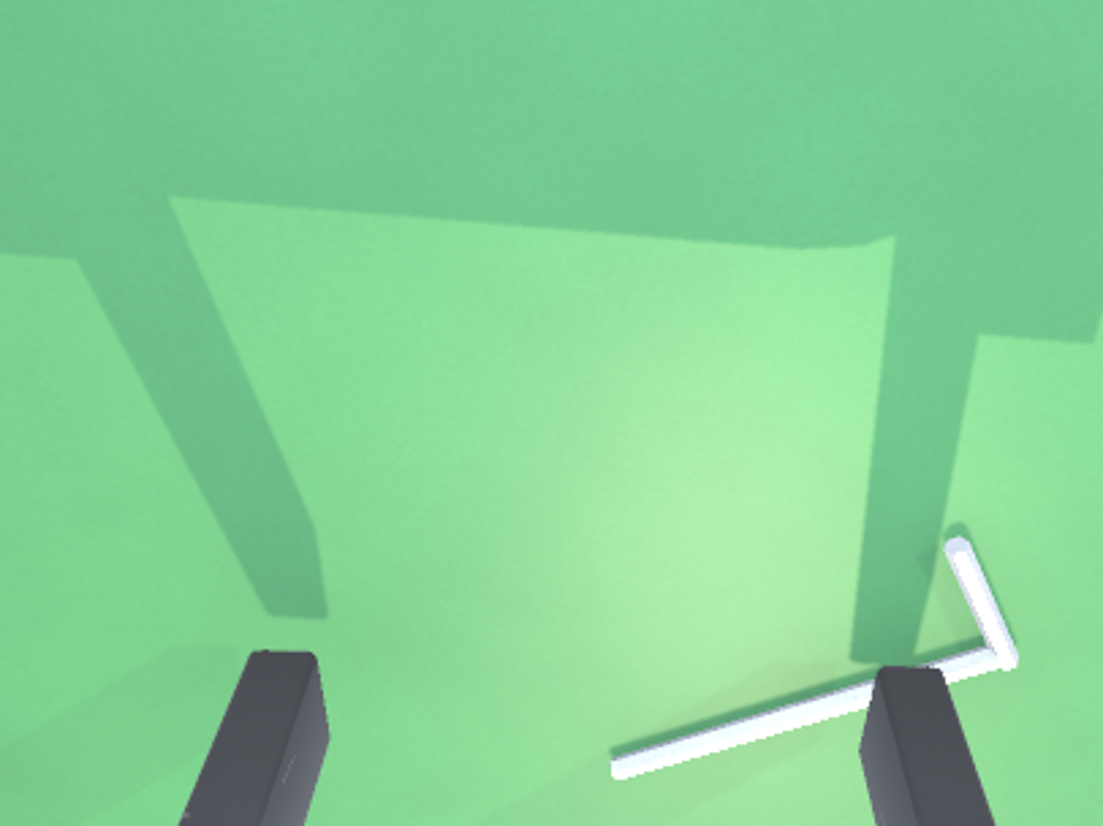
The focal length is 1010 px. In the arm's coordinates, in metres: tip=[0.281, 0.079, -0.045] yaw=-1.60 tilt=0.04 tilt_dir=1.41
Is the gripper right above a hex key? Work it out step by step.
Hex key: pixel (846, 696)
Where the gripper would land: (601, 642)
Error right in the picture ≈ 0.032 m
Error up in the picture ≈ -0.005 m
Picture right, in the arm's axes = (cos(yaw), sin(yaw)) = (cos(-1.60), sin(-1.60)) = (-0.029, -1.000)
Picture up, in the arm's axes = (-sin(yaw), cos(yaw)) = (1.000, -0.029)
Move = error right × picture right + error up × picture up = 0.032 × (-0.029, -1.000) + (-0.005) × (1.000, -0.029) = (-0.006, -0.032) m
New position = tip + move = (0.281, 0.079) + (-0.006, -0.032) = (0.275, 0.047) m
Length of the move = √((-0.006)² + (-0.032)²) = 0.033 m
Lined up (within 0.02 m)? 0.033 ≥ 0.02, so no
